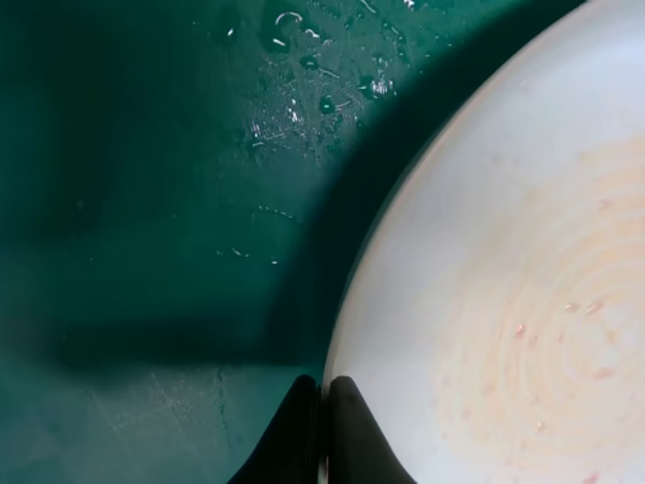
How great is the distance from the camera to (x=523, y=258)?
0.336ft

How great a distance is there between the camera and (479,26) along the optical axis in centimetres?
9.1

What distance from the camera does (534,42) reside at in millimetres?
91

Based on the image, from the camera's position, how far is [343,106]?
9.0cm

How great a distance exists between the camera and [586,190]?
0.335 ft

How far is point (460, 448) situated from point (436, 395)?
0.02 m

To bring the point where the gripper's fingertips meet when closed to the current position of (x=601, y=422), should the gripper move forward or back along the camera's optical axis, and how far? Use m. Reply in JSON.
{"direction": "forward", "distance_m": 0.033}

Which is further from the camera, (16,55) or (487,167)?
(487,167)

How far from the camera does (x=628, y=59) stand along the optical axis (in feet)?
0.31

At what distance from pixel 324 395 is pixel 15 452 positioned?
0.06 m

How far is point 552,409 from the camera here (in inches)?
4.71

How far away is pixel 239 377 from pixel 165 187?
4.5 cm

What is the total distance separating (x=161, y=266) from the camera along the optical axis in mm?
87

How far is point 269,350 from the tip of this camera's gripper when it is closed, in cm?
1.5

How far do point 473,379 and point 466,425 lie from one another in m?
0.01

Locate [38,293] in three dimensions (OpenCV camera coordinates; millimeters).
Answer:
(-54, 10, 82)

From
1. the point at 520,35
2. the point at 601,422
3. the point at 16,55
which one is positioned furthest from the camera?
the point at 601,422

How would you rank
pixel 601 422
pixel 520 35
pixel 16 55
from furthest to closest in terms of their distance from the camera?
pixel 601 422 > pixel 520 35 > pixel 16 55

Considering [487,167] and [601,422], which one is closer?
[487,167]

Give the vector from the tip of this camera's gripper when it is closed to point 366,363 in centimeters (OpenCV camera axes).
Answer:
(1.1, -0.7, 0.4)

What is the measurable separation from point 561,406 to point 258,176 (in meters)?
0.10

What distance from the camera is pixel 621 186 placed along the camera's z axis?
0.343 feet

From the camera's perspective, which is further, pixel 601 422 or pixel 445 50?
pixel 601 422

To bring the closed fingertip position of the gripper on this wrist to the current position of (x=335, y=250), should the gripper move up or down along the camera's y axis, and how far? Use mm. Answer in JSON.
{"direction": "up", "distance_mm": 32}

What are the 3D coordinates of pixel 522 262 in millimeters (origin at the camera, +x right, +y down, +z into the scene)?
(47, 5, 103)

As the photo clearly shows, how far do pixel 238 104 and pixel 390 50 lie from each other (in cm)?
3.3

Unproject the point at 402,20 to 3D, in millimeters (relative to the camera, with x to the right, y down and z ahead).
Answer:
(16, -45, 89)
